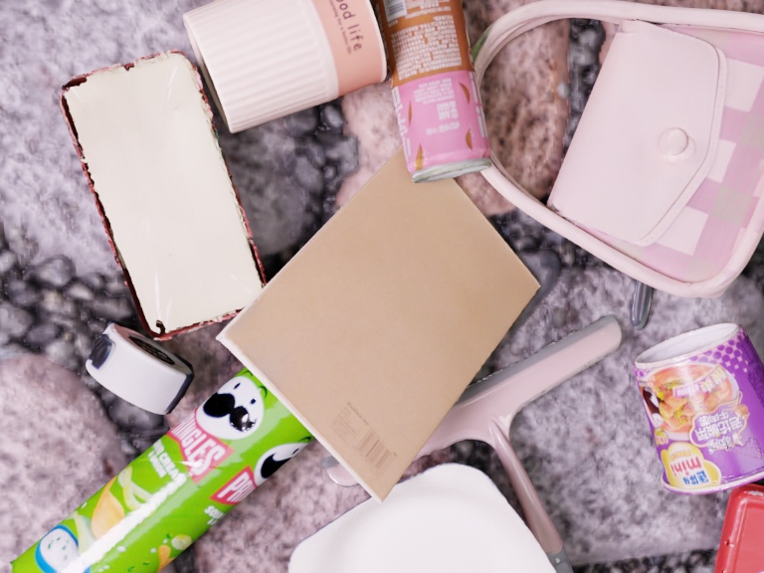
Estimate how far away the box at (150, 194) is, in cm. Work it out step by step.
Edges: (119, 64), (210, 325)
True size ≈ 17.4 cm
Size in pixels = √((210 − 119)² + (325 − 64)²) = 276 px
Focal length ≈ 910 px
Distance = focal length × true size / size in pixels = 910 × 17.4 / 276 = 57.4 cm
